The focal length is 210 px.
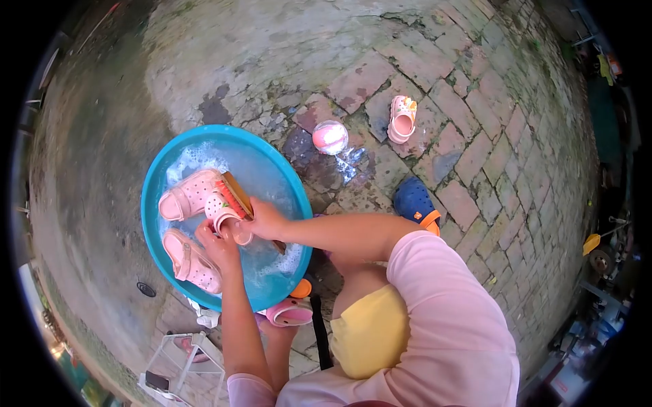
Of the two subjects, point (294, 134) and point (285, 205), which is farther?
point (294, 134)

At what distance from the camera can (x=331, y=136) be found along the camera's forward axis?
49.1 cm

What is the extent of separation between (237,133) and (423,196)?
1.646 ft

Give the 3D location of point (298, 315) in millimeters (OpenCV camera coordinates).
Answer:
(-101, 376, 586)

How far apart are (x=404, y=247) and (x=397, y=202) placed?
0.35m

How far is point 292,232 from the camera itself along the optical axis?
0.36m

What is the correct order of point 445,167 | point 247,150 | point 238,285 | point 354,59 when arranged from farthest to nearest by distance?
point 445,167 > point 354,59 > point 247,150 > point 238,285

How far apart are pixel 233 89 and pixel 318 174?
0.37 meters

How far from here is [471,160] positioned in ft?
2.00

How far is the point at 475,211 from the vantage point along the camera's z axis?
2.110 feet

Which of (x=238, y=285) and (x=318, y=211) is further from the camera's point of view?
(x=318, y=211)

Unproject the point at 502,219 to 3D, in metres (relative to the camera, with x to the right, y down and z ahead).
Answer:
(0.739, 0.088, 0.664)

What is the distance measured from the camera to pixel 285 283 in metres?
0.47

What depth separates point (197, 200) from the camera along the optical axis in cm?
40.3

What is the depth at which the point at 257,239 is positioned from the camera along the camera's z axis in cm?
46.0

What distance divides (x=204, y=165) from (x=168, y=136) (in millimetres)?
267

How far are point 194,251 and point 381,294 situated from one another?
455 millimetres

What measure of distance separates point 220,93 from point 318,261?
0.60 m

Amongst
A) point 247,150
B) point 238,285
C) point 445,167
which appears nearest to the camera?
point 238,285

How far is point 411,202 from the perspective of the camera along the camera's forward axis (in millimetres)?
554

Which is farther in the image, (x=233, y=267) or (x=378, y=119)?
(x=378, y=119)

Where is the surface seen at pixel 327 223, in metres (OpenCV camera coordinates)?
(-0.004, 0.041, 0.346)

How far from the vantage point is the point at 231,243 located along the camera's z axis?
0.39 metres
